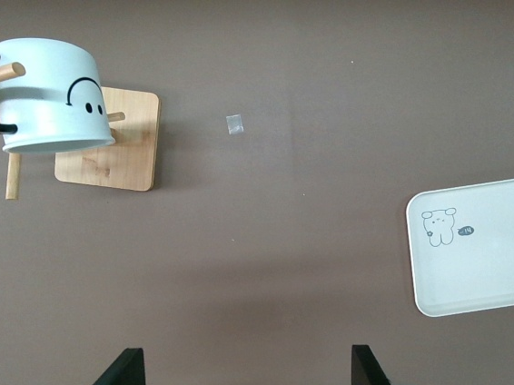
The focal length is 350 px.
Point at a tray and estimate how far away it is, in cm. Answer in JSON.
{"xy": [484, 241], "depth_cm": 59.6}
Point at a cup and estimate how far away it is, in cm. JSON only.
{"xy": [50, 108], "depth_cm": 29.8}
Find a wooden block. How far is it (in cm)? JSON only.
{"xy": [123, 165], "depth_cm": 57.2}
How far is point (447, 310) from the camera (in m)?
0.604
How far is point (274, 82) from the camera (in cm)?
57.1
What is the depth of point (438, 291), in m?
0.602
